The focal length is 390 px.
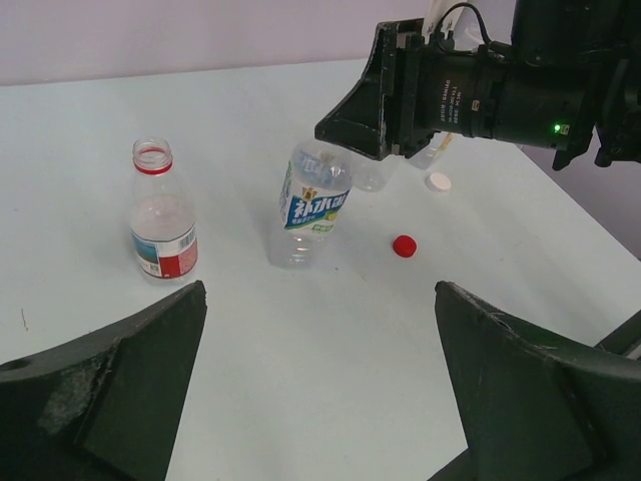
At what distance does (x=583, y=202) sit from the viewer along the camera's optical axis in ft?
2.604

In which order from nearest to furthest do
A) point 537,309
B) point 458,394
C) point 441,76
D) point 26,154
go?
point 458,394 < point 441,76 < point 26,154 < point 537,309

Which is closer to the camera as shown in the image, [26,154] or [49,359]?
[49,359]

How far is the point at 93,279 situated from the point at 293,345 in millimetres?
230

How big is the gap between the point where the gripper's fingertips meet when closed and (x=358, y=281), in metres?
0.361

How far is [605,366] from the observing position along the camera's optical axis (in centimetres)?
7.2

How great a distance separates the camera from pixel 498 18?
837mm

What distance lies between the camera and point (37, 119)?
533 mm

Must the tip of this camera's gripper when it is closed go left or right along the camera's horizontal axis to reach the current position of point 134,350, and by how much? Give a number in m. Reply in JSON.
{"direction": "left", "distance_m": 0.044}

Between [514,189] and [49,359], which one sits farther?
[514,189]

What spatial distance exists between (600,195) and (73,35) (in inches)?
37.39

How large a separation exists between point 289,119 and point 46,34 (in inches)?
14.16

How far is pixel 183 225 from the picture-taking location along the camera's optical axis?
1.238 ft

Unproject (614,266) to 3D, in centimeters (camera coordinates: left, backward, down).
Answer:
(-49.1, -65.4, 3.8)

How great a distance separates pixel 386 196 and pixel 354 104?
0.979 feet

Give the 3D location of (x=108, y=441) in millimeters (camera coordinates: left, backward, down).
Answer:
(46, -83, 42)

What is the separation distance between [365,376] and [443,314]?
320 millimetres

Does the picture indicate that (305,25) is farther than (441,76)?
Yes

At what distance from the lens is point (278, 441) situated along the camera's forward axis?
375 mm

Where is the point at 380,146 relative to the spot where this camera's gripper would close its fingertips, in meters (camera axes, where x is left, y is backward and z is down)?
(-0.047, -0.168, -0.096)

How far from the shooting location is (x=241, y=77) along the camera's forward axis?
27.72 inches

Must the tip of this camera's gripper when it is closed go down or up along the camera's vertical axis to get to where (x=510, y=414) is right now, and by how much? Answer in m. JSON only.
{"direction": "down", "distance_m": 0.022}

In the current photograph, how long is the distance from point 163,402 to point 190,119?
1.883 ft

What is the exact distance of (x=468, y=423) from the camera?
0.382 feet

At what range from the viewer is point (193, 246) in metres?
0.414

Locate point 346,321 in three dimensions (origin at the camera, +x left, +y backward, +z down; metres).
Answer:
(-0.026, -0.468, 0.093)

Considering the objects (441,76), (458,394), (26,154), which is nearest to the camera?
(458,394)
